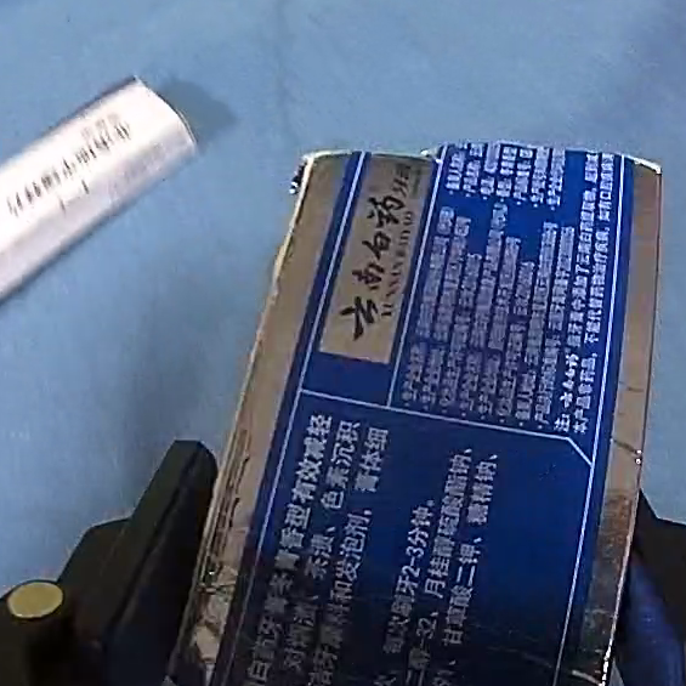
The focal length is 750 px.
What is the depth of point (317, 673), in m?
0.081
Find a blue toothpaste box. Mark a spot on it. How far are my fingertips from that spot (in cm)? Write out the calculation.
Where the fingertips would meet: at (388, 462), depth: about 12.9 cm
Blue toothpaste box: at (446, 446), depth: about 9.3 cm
Ahead = object depth - fingertip depth = 9.3 - 12.9 = -3.6 cm
Right of the fingertips: about 0.7 cm
Down from the fingertips: about -1.2 cm
Total distance = sqrt(ahead^2 + right^2 + down^2) = sqrt((-3.6)^2 + 0.7^2 + (-1.2)^2) = 3.9 cm
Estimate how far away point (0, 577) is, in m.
0.175
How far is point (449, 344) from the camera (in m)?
0.100
